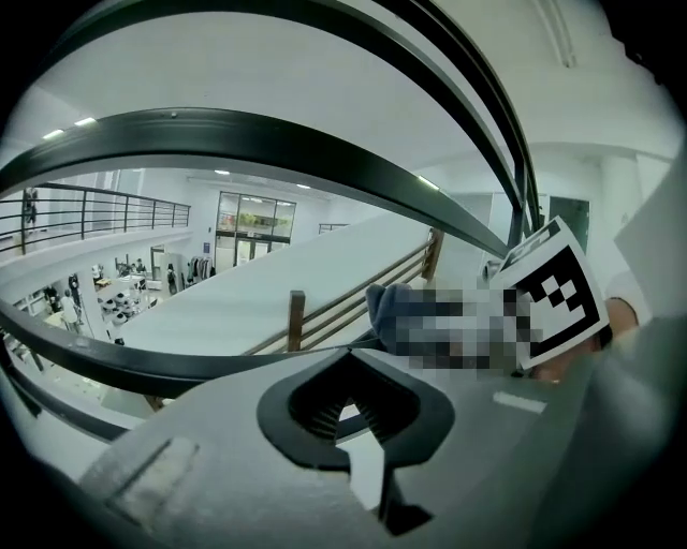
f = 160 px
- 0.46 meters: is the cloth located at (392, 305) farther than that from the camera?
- No.
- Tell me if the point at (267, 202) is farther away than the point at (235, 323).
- Yes.
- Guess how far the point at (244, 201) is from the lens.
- Roughly 6.05 meters.
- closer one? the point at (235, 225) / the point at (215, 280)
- The point at (215, 280) sits closer.
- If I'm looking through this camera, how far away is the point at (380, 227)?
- About 1.90 meters from the camera.
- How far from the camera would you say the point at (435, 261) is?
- Around 2.32 meters.
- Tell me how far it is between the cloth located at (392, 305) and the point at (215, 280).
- They're about 1.69 meters apart.
